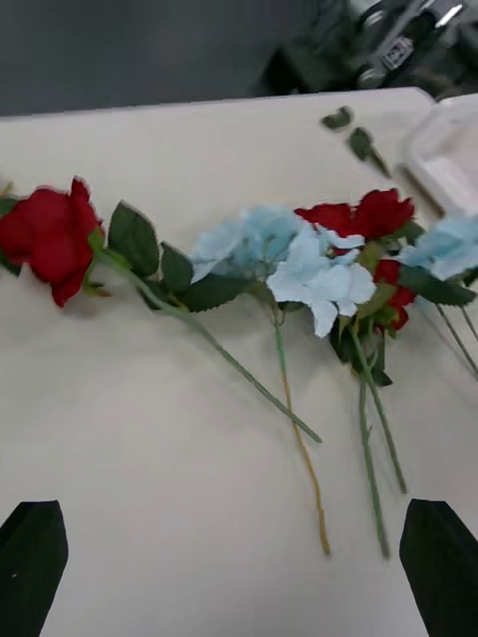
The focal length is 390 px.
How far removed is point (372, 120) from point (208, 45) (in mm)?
1855

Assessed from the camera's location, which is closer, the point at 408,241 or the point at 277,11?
the point at 408,241

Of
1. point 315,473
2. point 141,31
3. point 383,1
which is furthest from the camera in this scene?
point 141,31

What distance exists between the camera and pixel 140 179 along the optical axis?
417 millimetres

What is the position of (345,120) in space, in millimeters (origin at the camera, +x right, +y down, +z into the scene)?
(192, -352, 689)

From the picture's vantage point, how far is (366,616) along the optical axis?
31.6 centimetres

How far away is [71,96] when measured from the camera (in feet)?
5.033

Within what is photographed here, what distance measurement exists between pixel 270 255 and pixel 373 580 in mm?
296

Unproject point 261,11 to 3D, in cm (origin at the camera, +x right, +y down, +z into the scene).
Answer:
(16.9, -212.4, 266.2)

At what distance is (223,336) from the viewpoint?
0.375 m

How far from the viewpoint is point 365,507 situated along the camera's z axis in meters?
0.362

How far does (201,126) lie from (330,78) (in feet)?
6.658

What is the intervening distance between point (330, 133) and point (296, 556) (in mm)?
623

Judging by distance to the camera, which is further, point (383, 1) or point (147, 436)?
point (383, 1)

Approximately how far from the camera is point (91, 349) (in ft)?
1.021

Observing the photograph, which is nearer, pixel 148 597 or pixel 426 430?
pixel 148 597

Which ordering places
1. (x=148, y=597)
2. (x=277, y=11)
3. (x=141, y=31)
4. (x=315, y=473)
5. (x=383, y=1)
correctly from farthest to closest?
(x=277, y=11) → (x=141, y=31) → (x=383, y=1) → (x=315, y=473) → (x=148, y=597)

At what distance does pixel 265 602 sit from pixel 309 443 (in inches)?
5.16

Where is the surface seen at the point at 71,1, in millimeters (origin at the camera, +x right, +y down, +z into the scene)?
(-767, -1474, 1791)

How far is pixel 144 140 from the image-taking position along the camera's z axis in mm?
445

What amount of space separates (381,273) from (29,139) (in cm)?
38.7

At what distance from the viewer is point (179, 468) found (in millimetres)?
301

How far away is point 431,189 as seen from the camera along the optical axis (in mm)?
685
